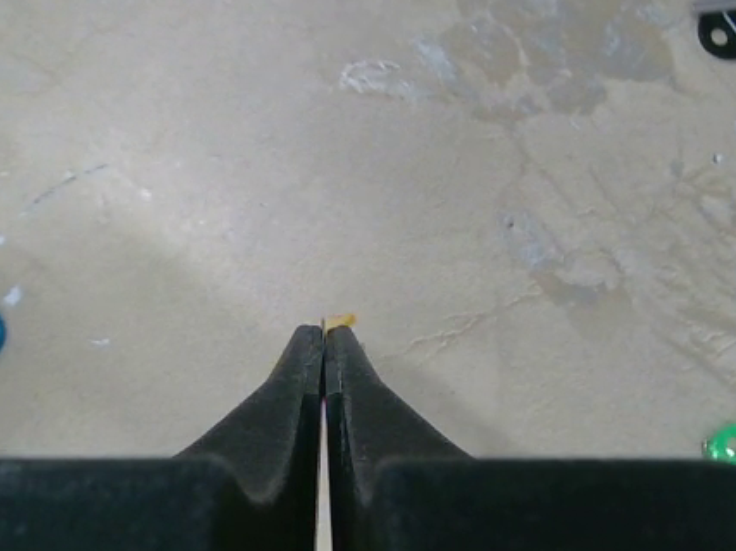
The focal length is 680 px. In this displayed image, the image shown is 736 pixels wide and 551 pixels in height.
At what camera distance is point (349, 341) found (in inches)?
5.20

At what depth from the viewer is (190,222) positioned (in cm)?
23.8

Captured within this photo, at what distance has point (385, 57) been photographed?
0.243 metres

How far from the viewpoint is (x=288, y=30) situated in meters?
0.245

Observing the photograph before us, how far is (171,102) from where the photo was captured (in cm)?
24.3

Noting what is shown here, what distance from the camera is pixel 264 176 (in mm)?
240

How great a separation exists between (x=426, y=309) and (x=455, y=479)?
7.93 inches

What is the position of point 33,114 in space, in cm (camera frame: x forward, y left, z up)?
(24.3, 12.5, 6.0)

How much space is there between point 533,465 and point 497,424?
0.666 ft

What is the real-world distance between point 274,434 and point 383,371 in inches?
5.84

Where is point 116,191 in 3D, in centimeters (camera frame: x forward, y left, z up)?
(24.0, 9.1, 3.0)

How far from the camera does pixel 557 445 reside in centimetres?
22.9

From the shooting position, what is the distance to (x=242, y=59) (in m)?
0.244

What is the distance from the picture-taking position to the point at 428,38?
0.244 meters

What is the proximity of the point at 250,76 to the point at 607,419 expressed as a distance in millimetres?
172

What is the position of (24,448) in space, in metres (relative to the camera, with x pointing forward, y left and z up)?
(0.230, 0.120, -0.061)

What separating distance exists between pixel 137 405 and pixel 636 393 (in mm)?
170

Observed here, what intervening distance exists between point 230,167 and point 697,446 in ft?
0.606
